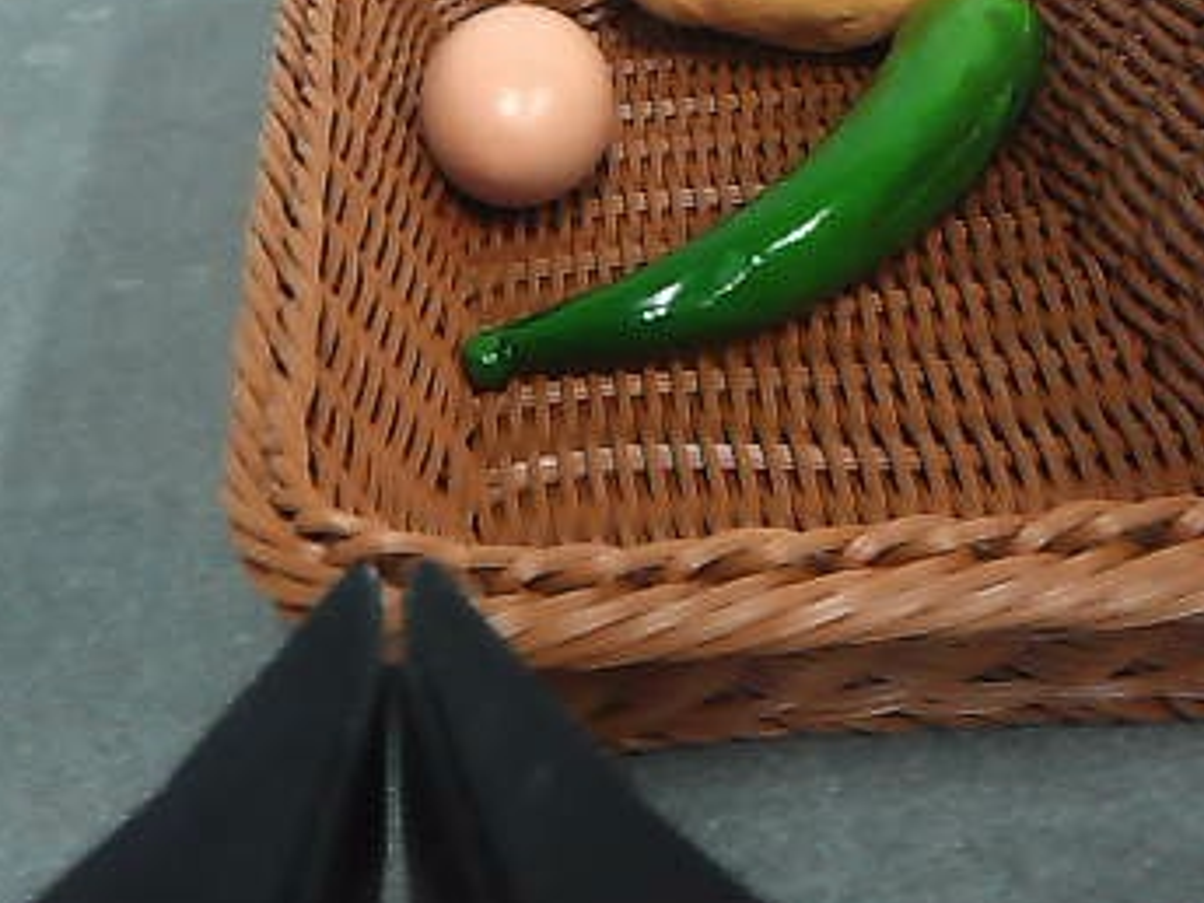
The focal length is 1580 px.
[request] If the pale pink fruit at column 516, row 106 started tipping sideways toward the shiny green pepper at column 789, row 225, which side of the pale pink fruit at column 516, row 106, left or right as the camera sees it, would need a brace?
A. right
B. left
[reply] A
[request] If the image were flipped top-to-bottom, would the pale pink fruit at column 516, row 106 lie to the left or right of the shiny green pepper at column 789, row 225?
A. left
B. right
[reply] A
